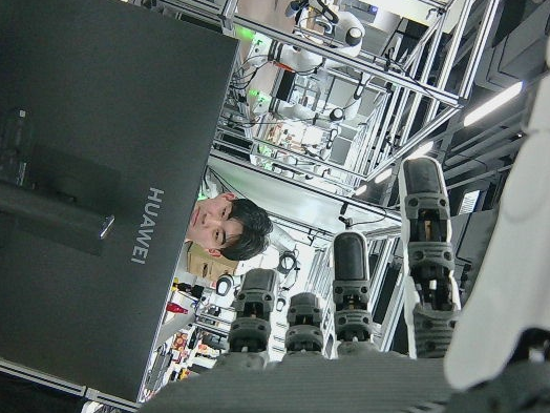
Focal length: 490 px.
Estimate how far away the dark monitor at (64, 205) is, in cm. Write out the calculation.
Real size ≈ 49.4 cm
Endpoints: (20, 363), (123, 3)
Apparent size = √((123 - 20)² + (363 - 3)²) = 374 px
Depth = focal length × real size / apparent size = 490 × 49.4 / 374 = 64.7 cm
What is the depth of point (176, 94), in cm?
63.6
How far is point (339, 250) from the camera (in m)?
0.285
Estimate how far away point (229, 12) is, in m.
2.165
